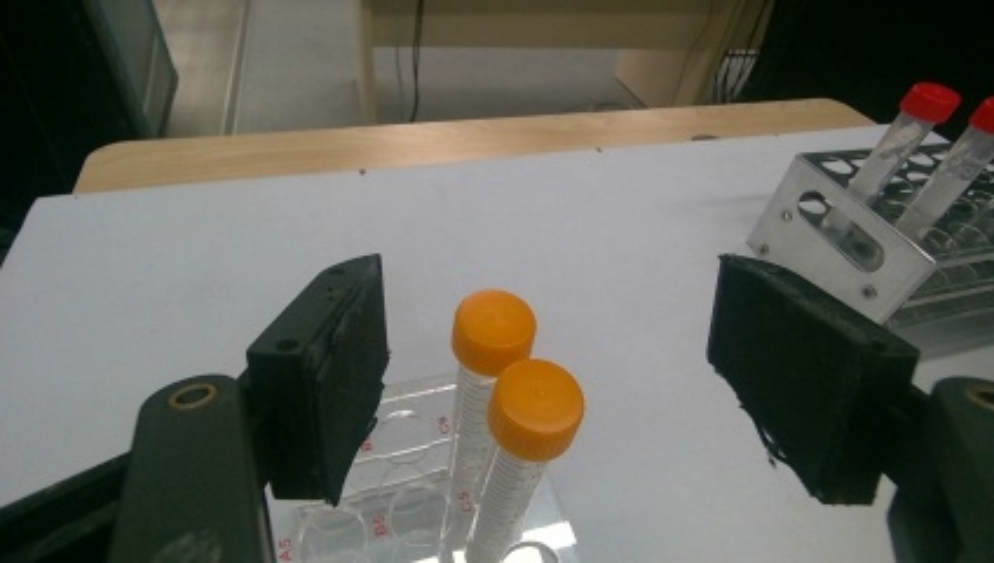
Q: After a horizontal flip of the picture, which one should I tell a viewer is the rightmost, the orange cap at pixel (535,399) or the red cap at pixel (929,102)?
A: the orange cap
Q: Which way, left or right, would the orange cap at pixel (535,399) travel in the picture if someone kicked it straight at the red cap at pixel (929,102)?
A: right
